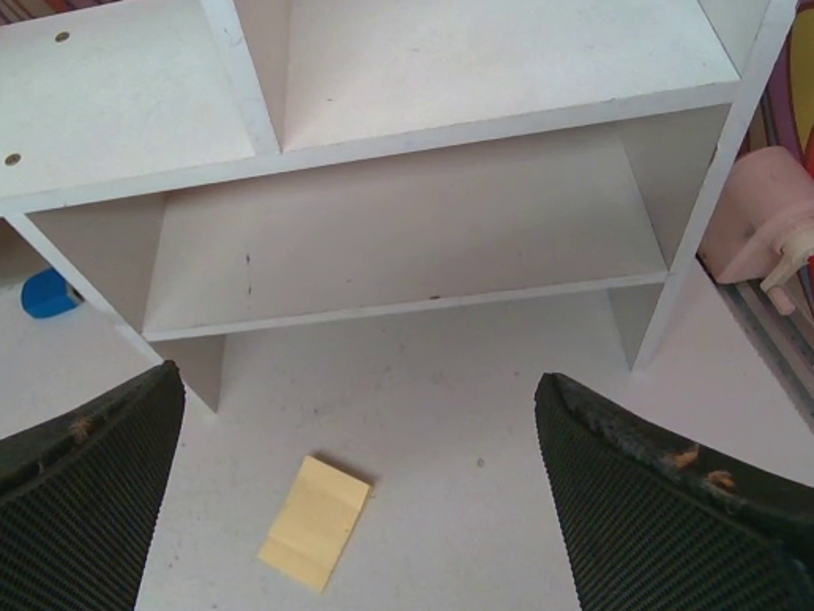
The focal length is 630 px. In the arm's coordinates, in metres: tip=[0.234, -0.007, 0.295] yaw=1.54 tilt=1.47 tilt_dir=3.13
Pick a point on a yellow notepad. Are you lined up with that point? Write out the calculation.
Yellow notepad: at (313, 528)
Going straight down, the gripper lands at: (452, 594)
Gap right in the image: about -0.090 m
Gap up in the image: about 0.042 m
Image right, in the arm's axes = (cos(yaw), sin(yaw)) = (cos(1.54), sin(1.54)) = (0.031, 1.000)
Image up, in the arm's axes = (-sin(yaw), cos(yaw)) = (-1.000, 0.031)
Move = gap right * image right + gap up * image up = -0.090 * (0.031, 1.000) + 0.042 * (-1.000, 0.031) = (-0.045, -0.089) m
Goal = tip + move = (0.234, -0.007) + (-0.045, -0.089) = (0.189, -0.096) m
Length of the move = sqrt((-0.045)^2 + (-0.089)^2) = 0.100 m
Lined up (within 0.02 m)? 0.100 >= 0.02, so no
